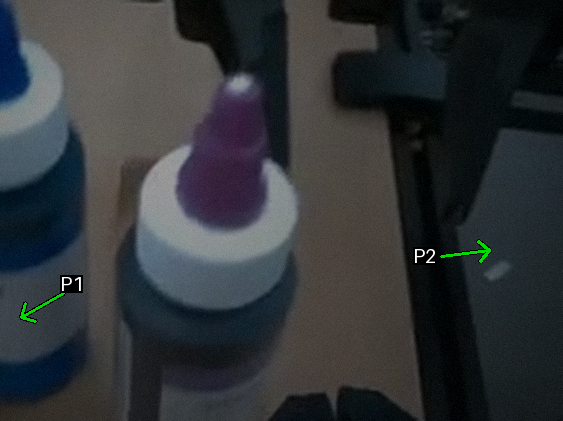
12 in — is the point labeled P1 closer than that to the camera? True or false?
true

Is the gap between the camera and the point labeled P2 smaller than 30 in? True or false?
false

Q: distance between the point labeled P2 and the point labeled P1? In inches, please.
49.1

